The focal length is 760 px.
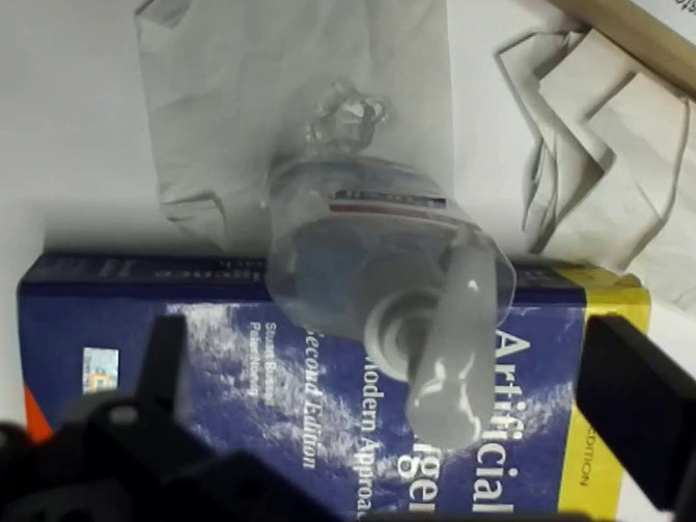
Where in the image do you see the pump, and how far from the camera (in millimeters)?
(456, 364), 157 millimeters

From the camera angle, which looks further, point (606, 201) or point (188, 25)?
point (606, 201)

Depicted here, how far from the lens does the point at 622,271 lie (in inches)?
12.83

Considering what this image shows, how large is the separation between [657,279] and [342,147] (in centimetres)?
13.6

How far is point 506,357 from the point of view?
298 mm

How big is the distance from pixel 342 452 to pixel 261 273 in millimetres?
77

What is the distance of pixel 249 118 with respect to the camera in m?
0.300

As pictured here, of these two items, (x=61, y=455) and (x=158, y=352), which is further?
(x=158, y=352)

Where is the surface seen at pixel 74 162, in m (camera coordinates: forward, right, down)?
(0.299, -0.112, -0.040)

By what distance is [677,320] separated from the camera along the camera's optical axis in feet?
1.137

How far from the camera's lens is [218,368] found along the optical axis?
0.286 meters

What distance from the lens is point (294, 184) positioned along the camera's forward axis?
0.900ft

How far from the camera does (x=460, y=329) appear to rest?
16.0 cm

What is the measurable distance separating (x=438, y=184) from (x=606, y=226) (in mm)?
67

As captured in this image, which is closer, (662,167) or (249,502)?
(249,502)

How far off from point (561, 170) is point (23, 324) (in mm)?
218

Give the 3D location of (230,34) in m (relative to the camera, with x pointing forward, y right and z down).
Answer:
(0.290, -0.045, -0.087)

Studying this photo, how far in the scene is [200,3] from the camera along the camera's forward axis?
0.937 ft
